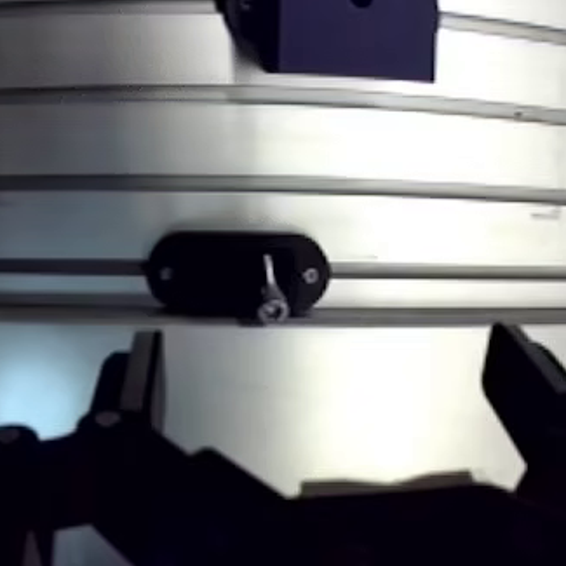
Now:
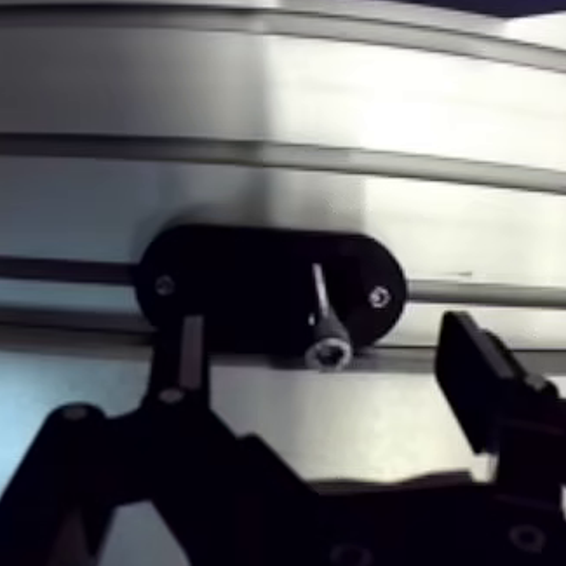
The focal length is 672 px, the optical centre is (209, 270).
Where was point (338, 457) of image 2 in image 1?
[292, 390]
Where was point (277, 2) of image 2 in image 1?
[233, 80]
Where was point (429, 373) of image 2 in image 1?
[351, 327]
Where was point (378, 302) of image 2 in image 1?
[310, 278]
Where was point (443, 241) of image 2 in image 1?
[355, 235]
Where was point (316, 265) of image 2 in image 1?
[266, 255]
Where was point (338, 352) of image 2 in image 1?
[279, 309]
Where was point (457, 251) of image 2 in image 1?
[366, 242]
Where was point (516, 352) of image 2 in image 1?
[417, 312]
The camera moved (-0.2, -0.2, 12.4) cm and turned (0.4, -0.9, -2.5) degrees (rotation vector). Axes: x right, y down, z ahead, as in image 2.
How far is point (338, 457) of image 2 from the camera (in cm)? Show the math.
Same point in image 1: (292, 390)
Lens distortion: too large to triangulate
Estimated depth ≈ 27.3 cm
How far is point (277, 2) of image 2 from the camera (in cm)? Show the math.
Same point in image 1: (233, 80)
Lens distortion: too large to triangulate
Estimated depth ≈ 23.0 cm
